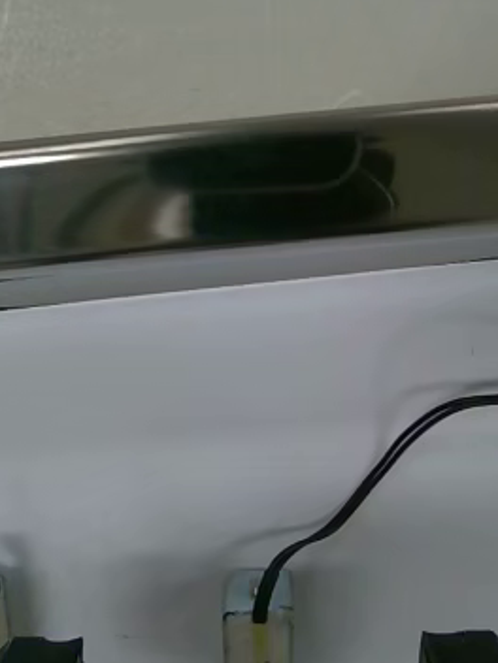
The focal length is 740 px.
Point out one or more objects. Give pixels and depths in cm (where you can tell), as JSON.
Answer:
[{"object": "black cable", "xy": [438, 413]}, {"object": "metal tray", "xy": [282, 189], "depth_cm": 7.2}]

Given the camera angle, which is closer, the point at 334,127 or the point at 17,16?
the point at 334,127

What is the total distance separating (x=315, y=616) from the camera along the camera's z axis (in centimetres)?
12.4

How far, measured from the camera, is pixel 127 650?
0.126 meters

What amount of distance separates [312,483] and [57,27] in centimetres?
7.5

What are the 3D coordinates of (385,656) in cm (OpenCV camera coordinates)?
(2.3, 5.5, 12.7)

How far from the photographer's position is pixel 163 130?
2.83 inches

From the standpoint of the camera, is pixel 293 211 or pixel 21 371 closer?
pixel 293 211

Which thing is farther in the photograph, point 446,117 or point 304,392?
point 304,392

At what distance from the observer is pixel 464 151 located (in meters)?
0.071

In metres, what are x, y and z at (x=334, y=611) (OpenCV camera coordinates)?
(0.014, 0.046, 0.124)

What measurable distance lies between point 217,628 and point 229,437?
0.035m

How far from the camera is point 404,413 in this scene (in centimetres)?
11.1

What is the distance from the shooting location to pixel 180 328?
10.7 cm

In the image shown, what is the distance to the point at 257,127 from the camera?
2.82 inches

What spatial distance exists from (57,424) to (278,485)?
0.035 m

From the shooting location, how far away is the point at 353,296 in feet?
0.345

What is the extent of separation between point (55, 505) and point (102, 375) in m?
0.024
